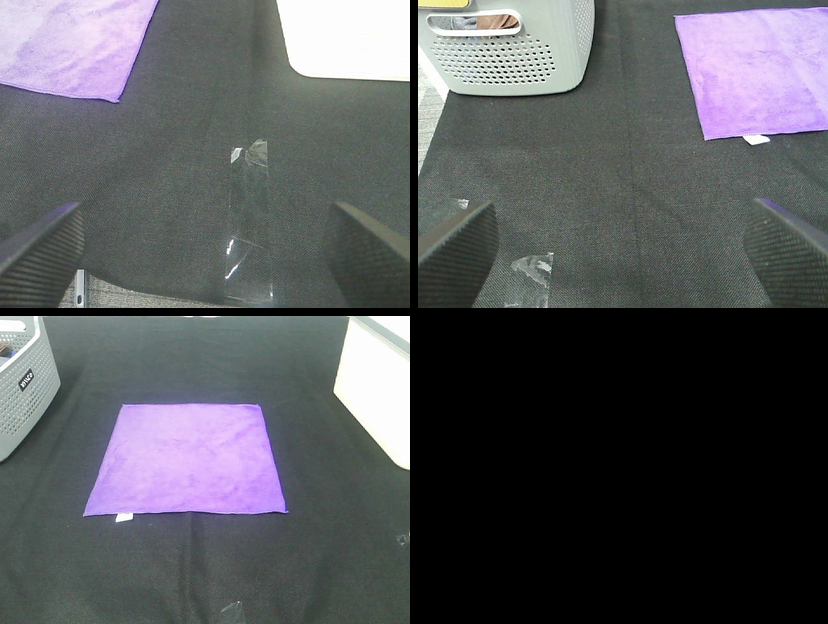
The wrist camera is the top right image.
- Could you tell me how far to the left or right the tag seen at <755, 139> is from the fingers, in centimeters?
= 15.5 right
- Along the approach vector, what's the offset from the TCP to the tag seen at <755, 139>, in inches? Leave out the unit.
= 9.2
